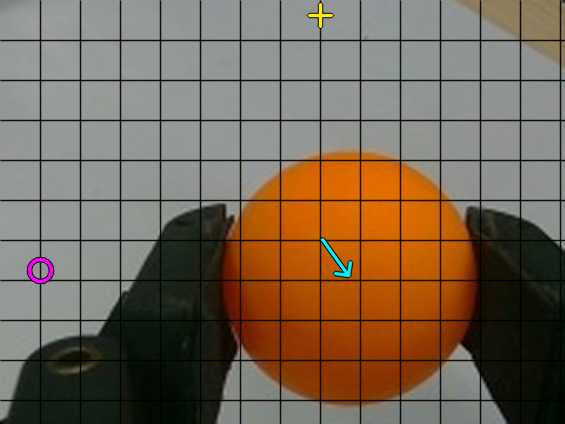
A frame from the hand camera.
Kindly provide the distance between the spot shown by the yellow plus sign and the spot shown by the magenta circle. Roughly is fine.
0.20 m or so.
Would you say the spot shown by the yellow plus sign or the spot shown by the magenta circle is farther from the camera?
The spot shown by the yellow plus sign is further away.
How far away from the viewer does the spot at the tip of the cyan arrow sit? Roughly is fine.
It's roughly 0.07 m from the lens.
